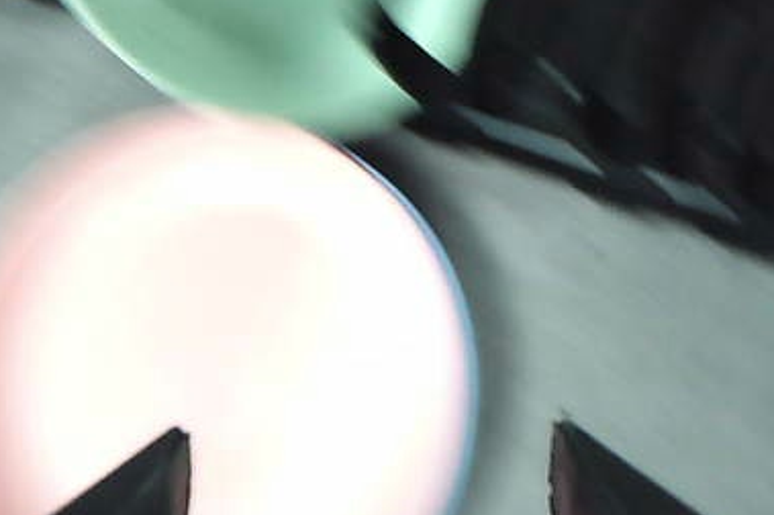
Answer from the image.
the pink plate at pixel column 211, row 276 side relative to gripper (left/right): Left.
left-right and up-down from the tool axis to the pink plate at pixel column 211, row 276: Left: 64 millimeters, then down: 81 millimeters.
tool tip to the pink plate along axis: 242 millimeters.
